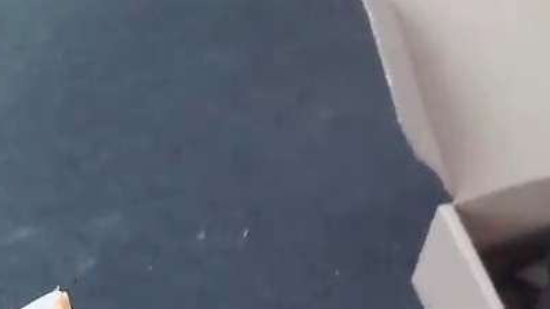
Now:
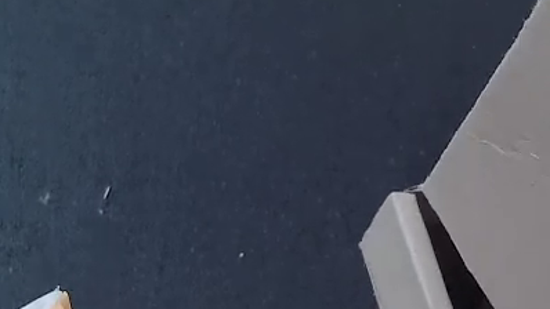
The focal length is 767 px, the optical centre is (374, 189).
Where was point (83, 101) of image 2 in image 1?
[224, 180]
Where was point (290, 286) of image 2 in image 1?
[368, 294]
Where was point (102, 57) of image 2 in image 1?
[236, 154]
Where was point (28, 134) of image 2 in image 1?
[185, 199]
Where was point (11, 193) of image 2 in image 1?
[173, 235]
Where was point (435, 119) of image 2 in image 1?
hidden
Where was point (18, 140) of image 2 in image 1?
[177, 202]
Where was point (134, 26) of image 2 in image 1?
[257, 137]
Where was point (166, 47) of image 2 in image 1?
[280, 151]
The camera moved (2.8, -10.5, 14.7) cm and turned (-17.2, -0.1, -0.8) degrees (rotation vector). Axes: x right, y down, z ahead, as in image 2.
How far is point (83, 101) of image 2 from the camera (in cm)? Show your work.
In image 1: (224, 180)
Lens distortion: too large to triangulate
Depth by eye ≈ 28.4 cm
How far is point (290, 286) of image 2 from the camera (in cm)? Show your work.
In image 1: (368, 294)
Lens distortion: small
With the camera's turn undone = (368, 294) rotated by (17.2, 0.1, 0.8) degrees = (369, 62)
Disparity in y = 62 - 286 = -224 px
Pixels from centre = 62 - 189 = -127 px
Depth = (focal length × move down - pixels from centre × move ahead) / disparity = (767 × (-10.5) - (-127) × 14.7) / (-224) = (-8053.5 - (-1866.9)) / (-224) = -6186.6 / (-224) = 27.6 cm
